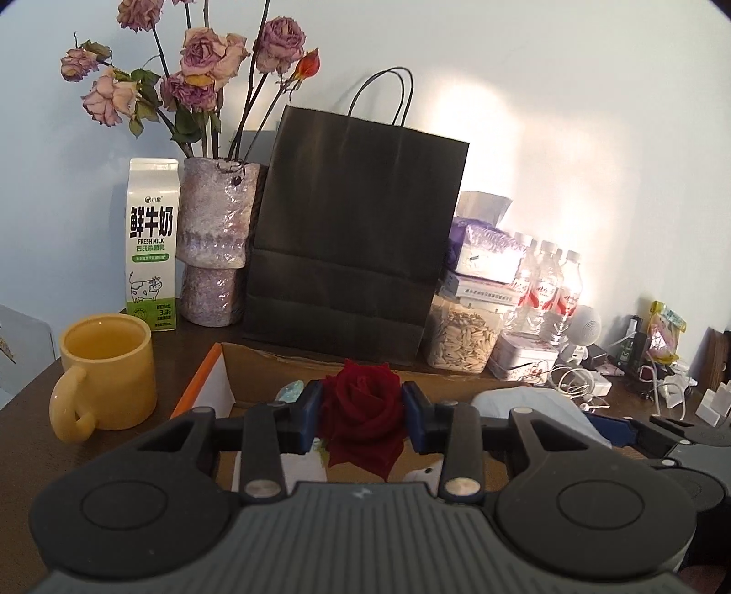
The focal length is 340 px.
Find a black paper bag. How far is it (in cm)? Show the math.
Location: (357, 238)
Opposite edges: (258, 219), (444, 257)
Apparent size = √((444 − 258)² + (257 − 219)²) = 190 px
Real size ≈ 25.5 cm
Depth = focal length × real size / apparent size = 340 × 25.5 / 190 = 45.6 cm
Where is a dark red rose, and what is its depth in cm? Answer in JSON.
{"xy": [360, 411], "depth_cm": 13.6}
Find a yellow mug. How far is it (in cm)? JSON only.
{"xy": [107, 370], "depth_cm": 21.6}
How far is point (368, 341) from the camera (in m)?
0.488
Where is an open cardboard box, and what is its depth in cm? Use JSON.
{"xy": [256, 370], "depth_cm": 31.2}
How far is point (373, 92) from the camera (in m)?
0.472
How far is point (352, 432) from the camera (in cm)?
13.1
